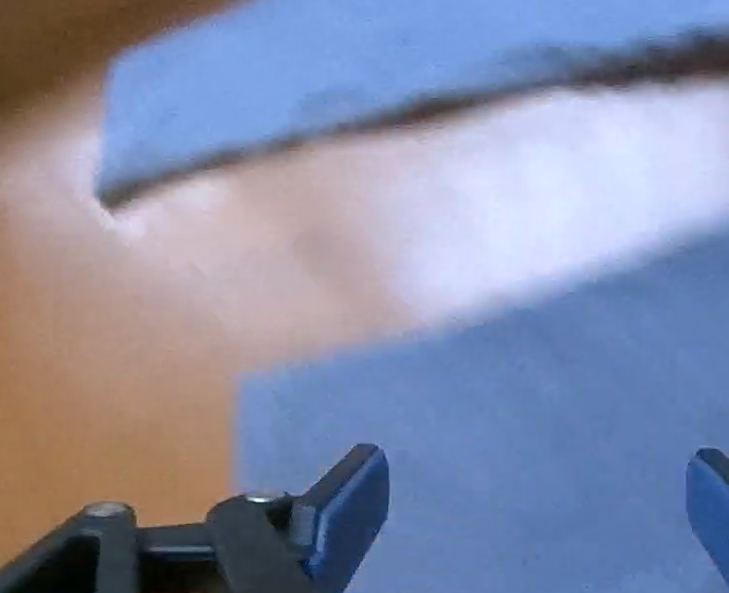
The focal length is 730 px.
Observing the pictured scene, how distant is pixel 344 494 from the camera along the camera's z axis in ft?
0.380

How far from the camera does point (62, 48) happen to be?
0.457 m

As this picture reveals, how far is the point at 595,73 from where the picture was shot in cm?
25.3

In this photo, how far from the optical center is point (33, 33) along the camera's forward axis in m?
0.451

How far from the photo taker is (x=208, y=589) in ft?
0.317

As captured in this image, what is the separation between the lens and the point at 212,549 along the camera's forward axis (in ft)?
0.308
